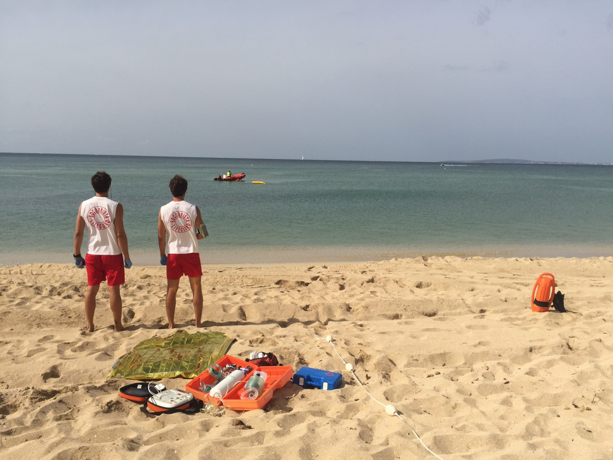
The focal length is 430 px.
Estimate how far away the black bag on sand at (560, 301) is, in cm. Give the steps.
Opposite edges: (558, 290), (561, 312)
Actual size ≈ 28.9 cm
Apparent size = √((561 − 558)² + (312 − 290)²) = 22 px
Distance = focal length × actual size / apparent size = 430 × 28.9 / 22 = 564.9 cm
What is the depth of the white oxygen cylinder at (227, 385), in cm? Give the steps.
Opposite edges: (211, 397), (245, 369)
Actual size ≈ 34.6 cm
Apparent size = √((245 − 211)² + (397 − 369)²) = 44 px
Distance = focal length × actual size / apparent size = 430 × 34.6 / 44 = 338.1 cm
